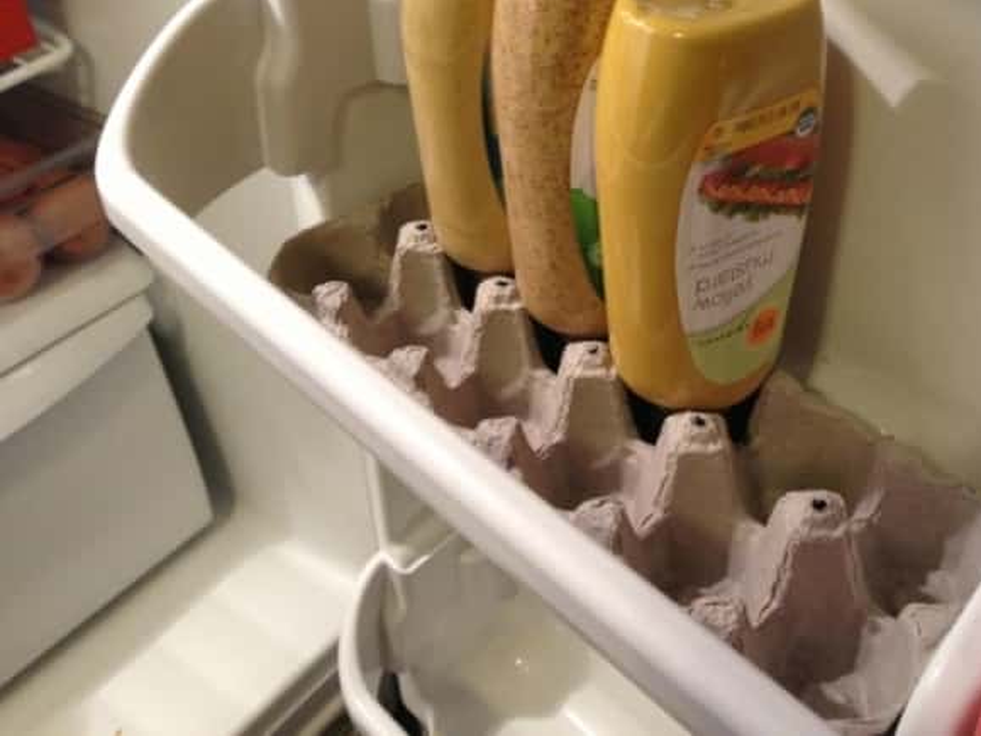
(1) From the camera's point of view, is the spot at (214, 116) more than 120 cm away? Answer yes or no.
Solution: No.
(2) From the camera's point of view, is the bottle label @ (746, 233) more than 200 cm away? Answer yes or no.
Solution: No.
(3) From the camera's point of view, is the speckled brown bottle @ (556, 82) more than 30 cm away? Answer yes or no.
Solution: Yes.
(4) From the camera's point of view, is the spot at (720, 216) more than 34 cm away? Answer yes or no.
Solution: Yes.
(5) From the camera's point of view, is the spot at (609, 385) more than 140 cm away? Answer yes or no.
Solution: No.
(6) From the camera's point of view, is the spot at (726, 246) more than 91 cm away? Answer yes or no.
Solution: No.
